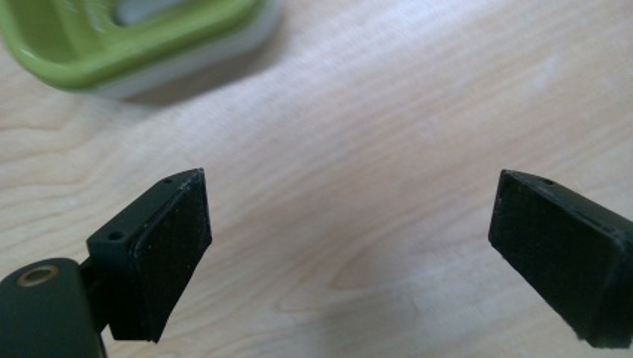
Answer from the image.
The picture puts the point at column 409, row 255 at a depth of 0.146 m.
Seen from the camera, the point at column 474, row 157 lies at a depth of 0.141 m.
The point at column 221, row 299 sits 0.152 m from the camera.
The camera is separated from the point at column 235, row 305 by 0.152 m.
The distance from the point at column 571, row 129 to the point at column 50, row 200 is 0.235 m.
